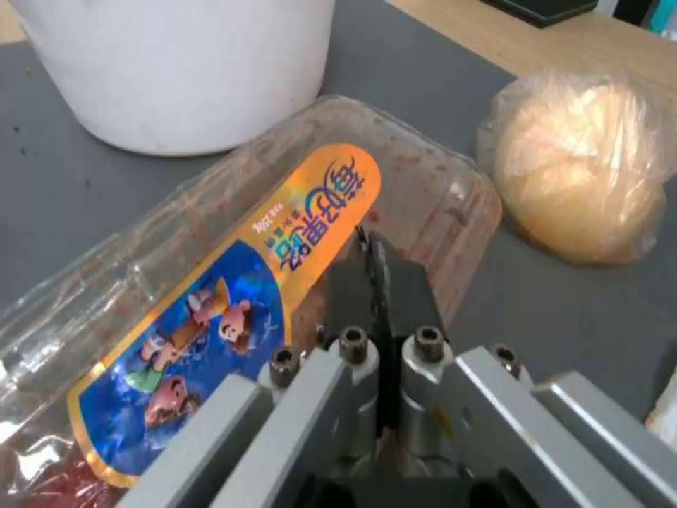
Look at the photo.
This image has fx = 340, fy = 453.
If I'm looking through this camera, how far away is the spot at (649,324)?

I'd estimate 15.8 cm.

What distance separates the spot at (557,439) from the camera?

I'd estimate 6.1 cm.

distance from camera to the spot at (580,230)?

Estimated at 16.6 cm.

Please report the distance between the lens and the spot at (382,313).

It's 10.5 cm away.

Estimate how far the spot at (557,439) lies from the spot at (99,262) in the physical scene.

Around 18.5 cm, point to point.

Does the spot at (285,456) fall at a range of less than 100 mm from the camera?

yes

